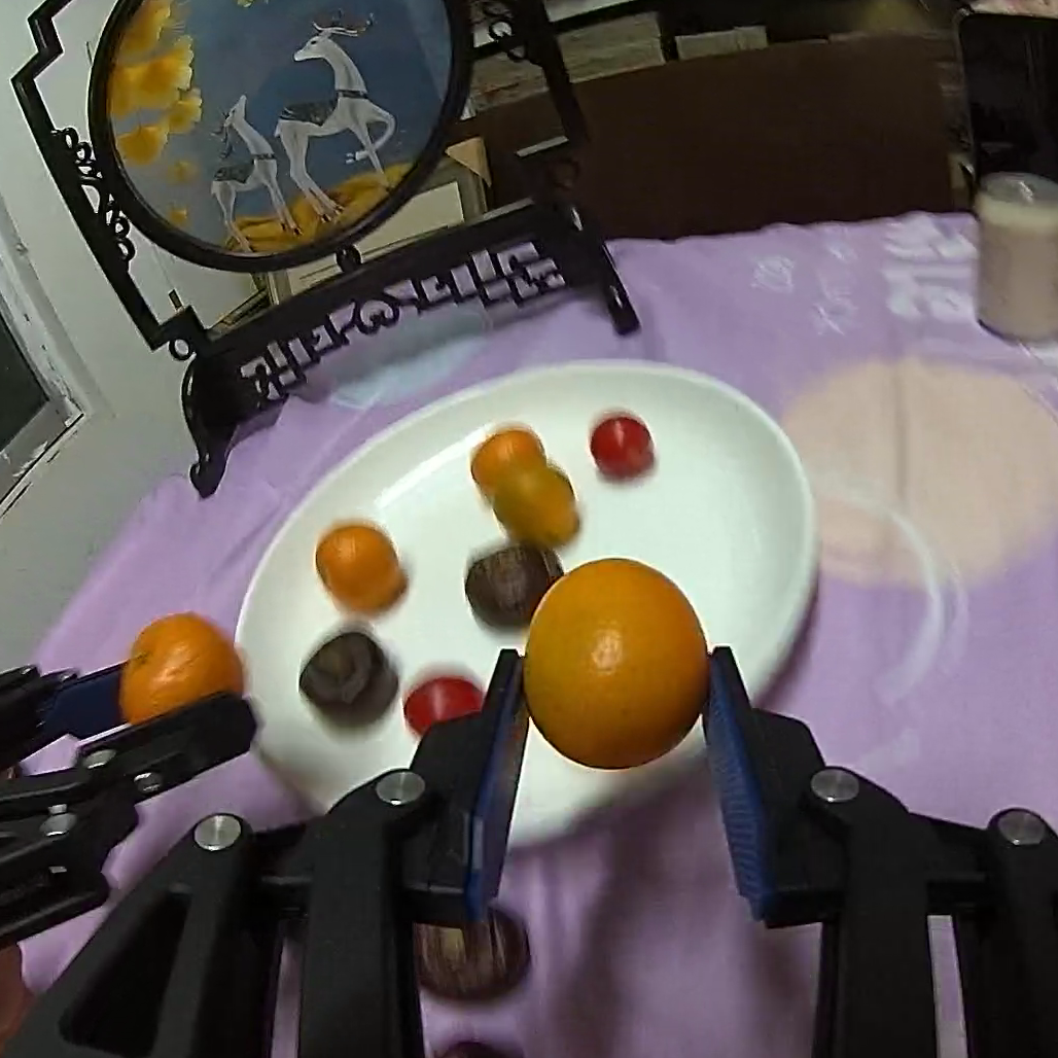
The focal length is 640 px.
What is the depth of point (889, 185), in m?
0.881
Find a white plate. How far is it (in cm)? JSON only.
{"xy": [723, 510], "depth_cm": 26.5}
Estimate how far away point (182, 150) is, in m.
0.331
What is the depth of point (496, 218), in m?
0.435
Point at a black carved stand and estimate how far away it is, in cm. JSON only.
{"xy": [528, 250], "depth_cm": 46.4}
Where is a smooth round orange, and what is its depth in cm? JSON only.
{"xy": [614, 645], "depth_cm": 11.0}
